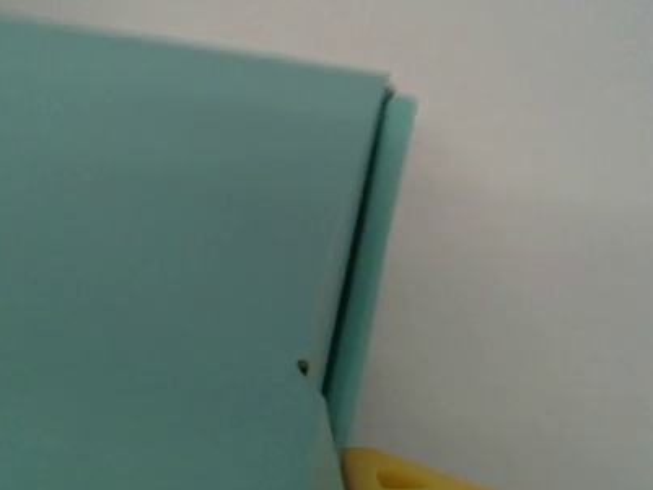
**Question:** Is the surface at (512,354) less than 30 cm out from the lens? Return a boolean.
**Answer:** True

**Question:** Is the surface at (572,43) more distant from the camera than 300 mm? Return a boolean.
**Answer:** False

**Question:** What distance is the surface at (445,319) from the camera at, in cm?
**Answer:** I'd say 17 cm.

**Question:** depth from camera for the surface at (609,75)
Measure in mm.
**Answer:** Roughly 221 mm.

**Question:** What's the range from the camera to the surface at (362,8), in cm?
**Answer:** Close to 23 cm.

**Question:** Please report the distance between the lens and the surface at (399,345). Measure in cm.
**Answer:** The depth is 16 cm.

